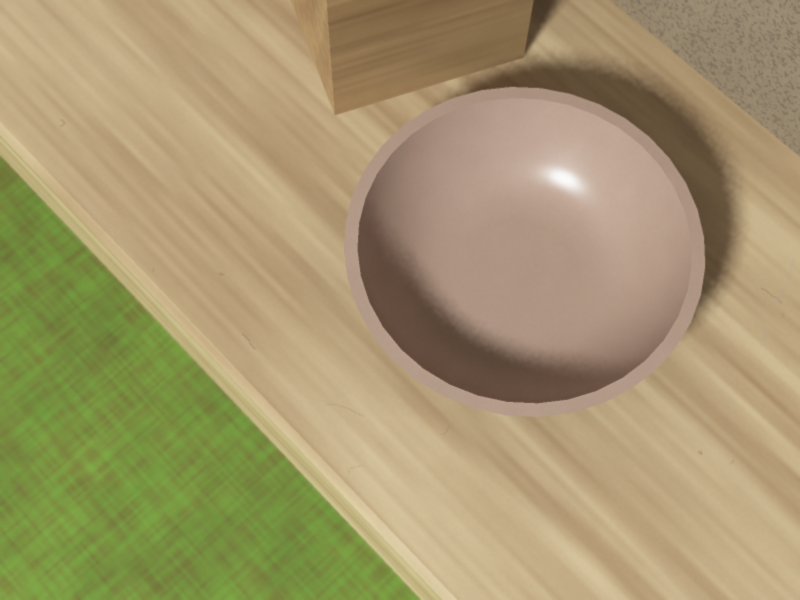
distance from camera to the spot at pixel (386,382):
0.316 meters
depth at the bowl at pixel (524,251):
0.324 meters
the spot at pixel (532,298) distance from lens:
0.320 meters
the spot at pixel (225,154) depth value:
0.338 meters
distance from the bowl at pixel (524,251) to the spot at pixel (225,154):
0.078 meters
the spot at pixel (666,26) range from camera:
0.345 meters
